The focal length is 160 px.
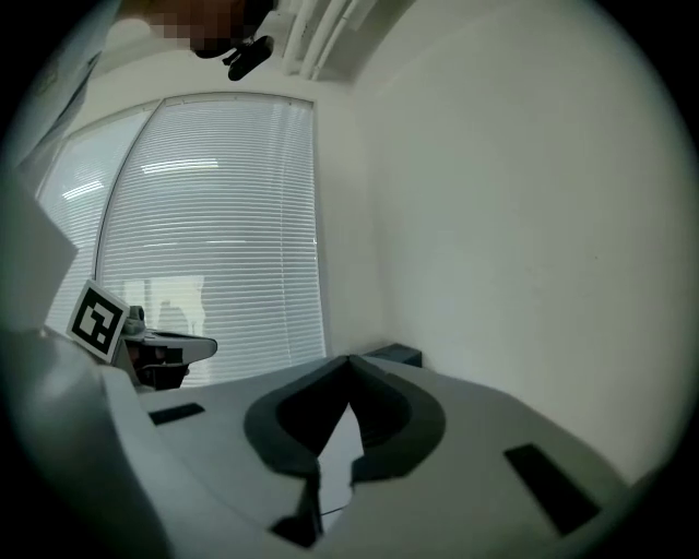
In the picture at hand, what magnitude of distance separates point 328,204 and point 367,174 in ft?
0.987

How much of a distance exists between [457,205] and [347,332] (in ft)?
2.025

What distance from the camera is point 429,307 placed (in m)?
0.530

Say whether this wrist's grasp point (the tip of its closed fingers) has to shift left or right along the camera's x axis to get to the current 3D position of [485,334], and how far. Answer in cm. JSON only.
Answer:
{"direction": "right", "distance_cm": 36.9}

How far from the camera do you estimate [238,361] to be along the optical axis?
0.529m

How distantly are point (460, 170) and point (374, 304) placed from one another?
612 millimetres

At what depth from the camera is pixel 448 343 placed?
46.1 cm

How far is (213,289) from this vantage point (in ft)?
1.727

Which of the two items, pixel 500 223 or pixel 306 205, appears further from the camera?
pixel 306 205

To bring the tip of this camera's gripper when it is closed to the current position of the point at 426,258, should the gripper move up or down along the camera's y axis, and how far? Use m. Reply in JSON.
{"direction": "up", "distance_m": 0.120}

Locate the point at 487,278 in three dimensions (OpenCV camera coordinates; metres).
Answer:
(0.355, 0.003, 0.355)

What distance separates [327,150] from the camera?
75.2 cm

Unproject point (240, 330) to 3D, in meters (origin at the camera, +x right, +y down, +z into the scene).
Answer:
(-0.421, 0.203, 0.552)

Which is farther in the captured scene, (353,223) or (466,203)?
(353,223)

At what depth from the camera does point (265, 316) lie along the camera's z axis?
60.0 cm

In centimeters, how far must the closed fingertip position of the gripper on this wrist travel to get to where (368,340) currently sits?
66.3

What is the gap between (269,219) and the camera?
0.641m

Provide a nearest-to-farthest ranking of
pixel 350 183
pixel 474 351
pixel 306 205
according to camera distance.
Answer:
1. pixel 474 351
2. pixel 306 205
3. pixel 350 183

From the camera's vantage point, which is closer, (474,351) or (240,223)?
(474,351)

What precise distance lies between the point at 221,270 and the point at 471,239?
0.852m

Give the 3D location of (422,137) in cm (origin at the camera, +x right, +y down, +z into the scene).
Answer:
(26.5, -51.9, 47.1)

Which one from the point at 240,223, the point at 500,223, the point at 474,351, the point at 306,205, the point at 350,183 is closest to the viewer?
the point at 500,223

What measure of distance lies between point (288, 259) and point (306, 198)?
303mm

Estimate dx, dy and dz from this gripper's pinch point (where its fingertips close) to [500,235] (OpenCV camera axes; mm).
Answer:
(378, -158, 210)

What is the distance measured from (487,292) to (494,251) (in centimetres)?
10.5

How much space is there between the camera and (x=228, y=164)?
57.2cm

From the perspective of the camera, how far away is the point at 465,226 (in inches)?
15.71
